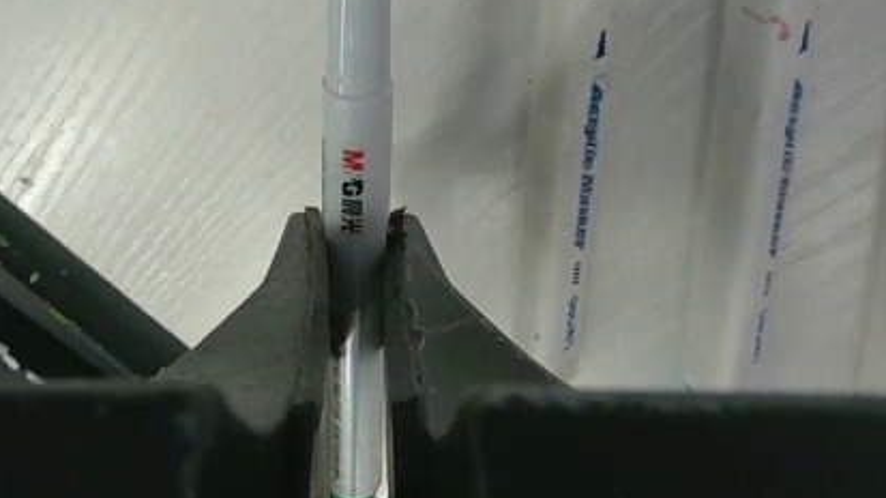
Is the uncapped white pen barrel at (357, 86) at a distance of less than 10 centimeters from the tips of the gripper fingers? Yes.
